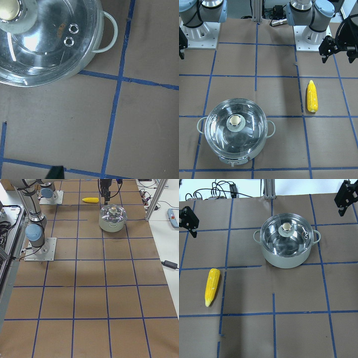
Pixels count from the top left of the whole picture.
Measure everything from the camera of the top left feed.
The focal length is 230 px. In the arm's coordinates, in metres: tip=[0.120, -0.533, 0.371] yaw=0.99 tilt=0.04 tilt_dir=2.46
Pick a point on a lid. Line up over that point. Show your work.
Lid: pixel (51, 51)
Spot straight below the gripper: (121, 99)
Gap right in the picture ≈ -0.130 m
Gap up in the picture ≈ 0.106 m
Picture right, in the arm's axes = (cos(yaw), sin(yaw)) = (cos(0.99), sin(0.99)) = (0.549, 0.836)
Picture up, in the arm's axes = (-sin(yaw), cos(yaw)) = (-0.836, 0.549)
Move = gap right · picture right + gap up · picture up = -0.130 · (0.549, 0.836) + 0.106 · (-0.836, 0.549) = (-0.160, -0.050) m
Goal = tip + move = (0.120, -0.533) + (-0.160, -0.050) = (-0.040, -0.583) m
Length of the move = √((-0.160)² + (-0.050)²) = 0.168 m
Already lined up (within 0.02 m)? 0.168 ≥ 0.02, so no
